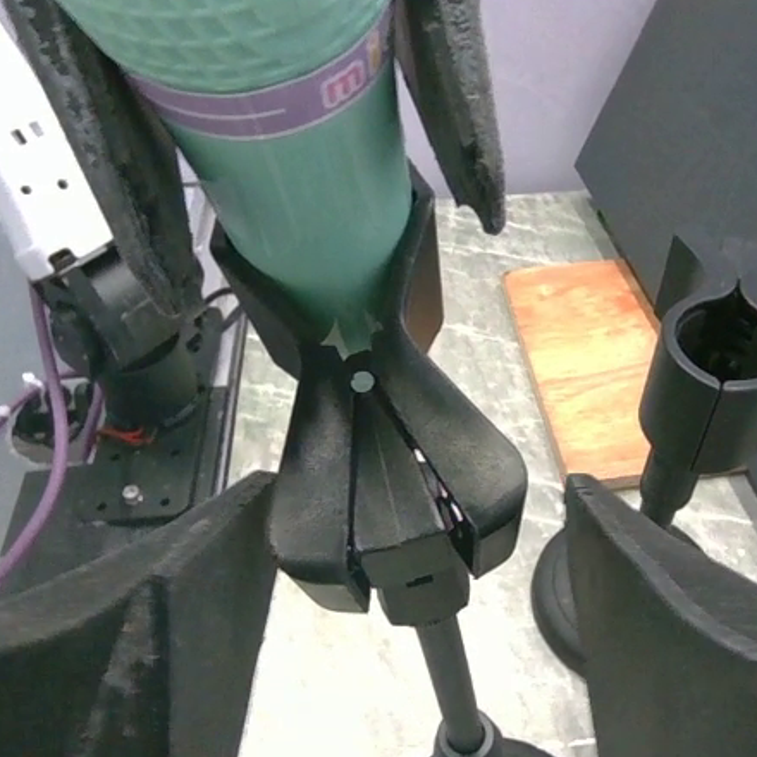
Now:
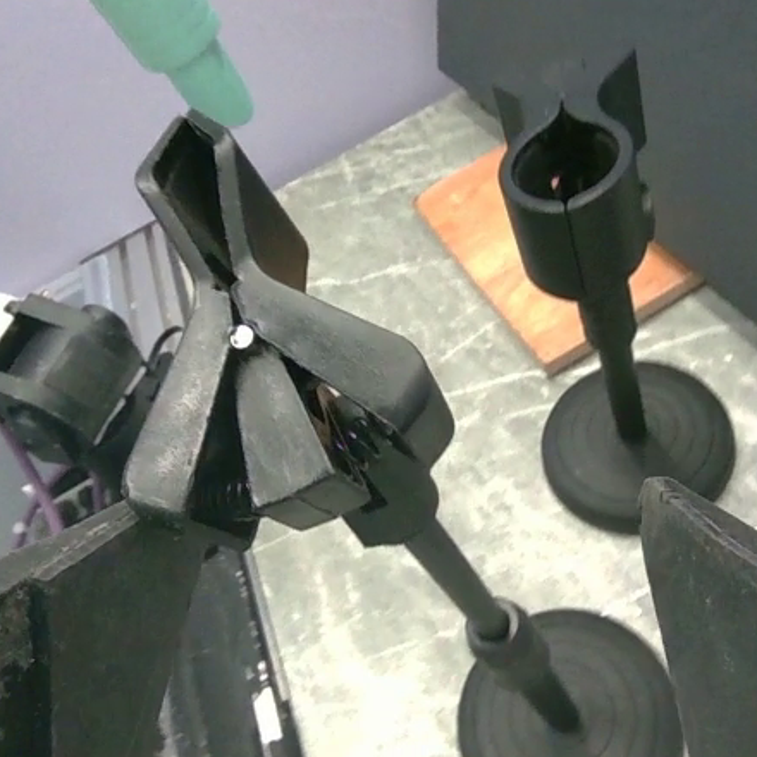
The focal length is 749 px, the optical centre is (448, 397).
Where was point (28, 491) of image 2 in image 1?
[30, 381]
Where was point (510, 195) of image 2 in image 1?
[668, 347]
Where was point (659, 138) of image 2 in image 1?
out of view
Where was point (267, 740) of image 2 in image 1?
hidden
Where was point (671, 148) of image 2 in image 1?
out of view
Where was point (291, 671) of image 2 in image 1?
hidden
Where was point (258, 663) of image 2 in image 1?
hidden
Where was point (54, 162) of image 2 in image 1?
hidden
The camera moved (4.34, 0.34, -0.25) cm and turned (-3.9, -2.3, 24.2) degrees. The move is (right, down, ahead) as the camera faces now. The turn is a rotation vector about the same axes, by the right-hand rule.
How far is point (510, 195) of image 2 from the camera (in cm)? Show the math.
In image 1: (668, 347)
Lens distortion: small
With the camera's turn undone = (668, 347) rotated by (3.9, 2.3, -24.2) degrees = (651, 202)
Shift in x = 651 − 510 = 141 px
Pixels from centre = 651 − 448 = 203 px
Depth = (focal length × move right − pixels from centre × move ahead) ÷ shift = (749 × 4.34 − 203 × (-0.25)) ÷ 141 = (3250.66 − (-50.75)) ÷ 141 = 3301.41 ÷ 141 = 23.4 cm
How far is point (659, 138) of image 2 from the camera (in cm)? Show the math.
In image 1: out of view, so can't triangulate
Depth ≈ 45.1 cm
